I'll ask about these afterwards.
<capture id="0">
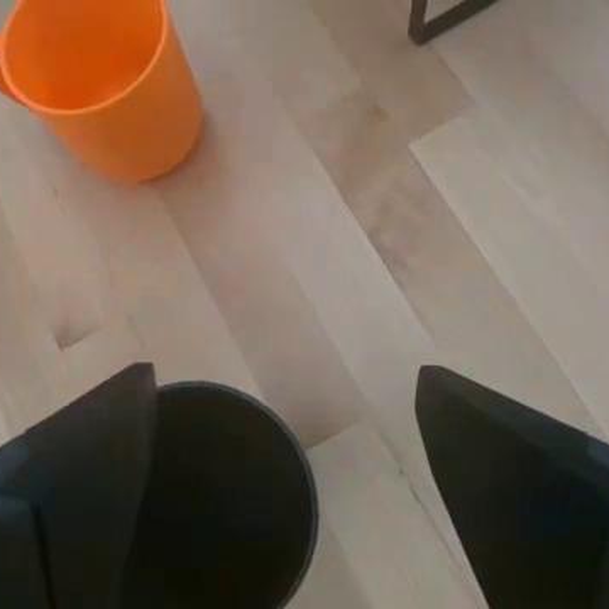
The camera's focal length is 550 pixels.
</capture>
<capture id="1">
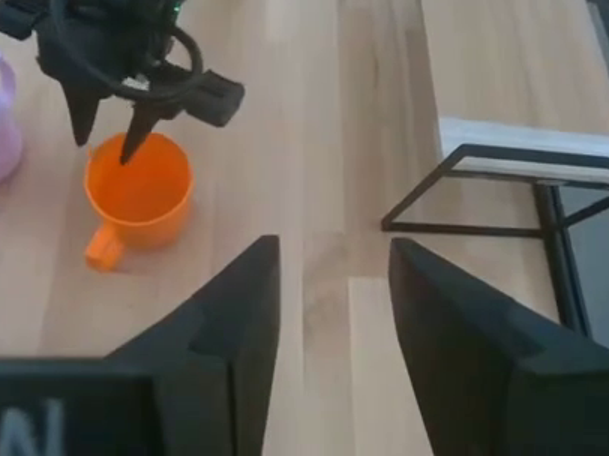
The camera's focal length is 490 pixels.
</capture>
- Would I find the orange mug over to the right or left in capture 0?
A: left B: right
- A
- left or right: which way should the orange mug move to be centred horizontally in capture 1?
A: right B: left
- A
